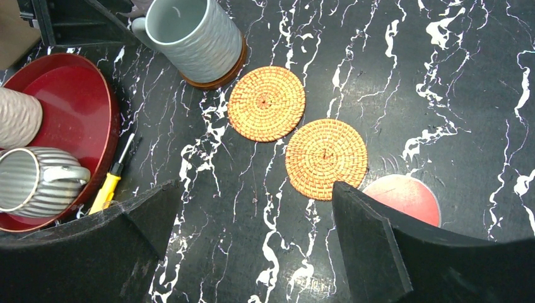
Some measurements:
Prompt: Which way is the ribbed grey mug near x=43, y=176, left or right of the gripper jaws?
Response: Left.

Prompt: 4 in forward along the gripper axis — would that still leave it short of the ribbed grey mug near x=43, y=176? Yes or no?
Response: Yes.

